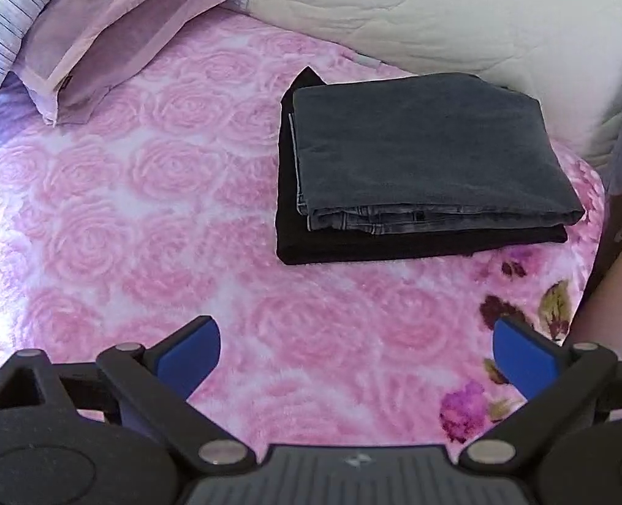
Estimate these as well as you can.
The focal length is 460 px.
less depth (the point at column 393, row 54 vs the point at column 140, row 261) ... the point at column 140, row 261
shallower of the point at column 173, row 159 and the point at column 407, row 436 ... the point at column 407, row 436
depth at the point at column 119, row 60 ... 60.8 cm
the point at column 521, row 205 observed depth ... 42.9 cm
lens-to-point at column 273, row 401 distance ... 39.4 cm
